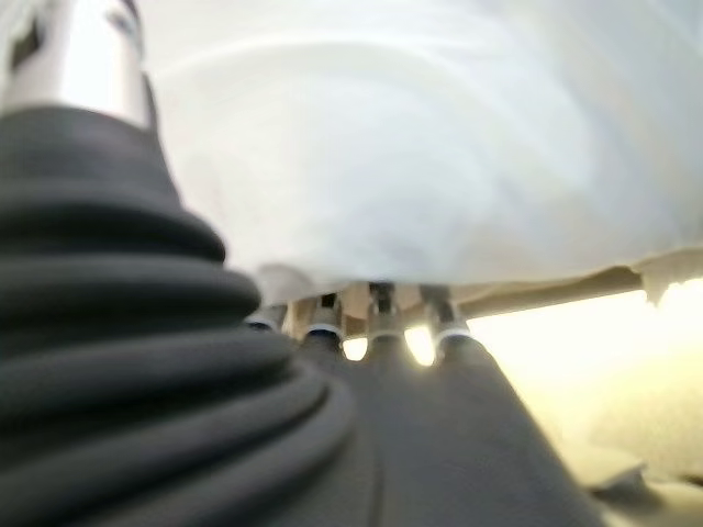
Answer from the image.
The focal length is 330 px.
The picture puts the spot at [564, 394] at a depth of 0.38 m.
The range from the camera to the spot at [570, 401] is 0.38 m.
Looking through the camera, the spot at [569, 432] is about 0.38 m away.
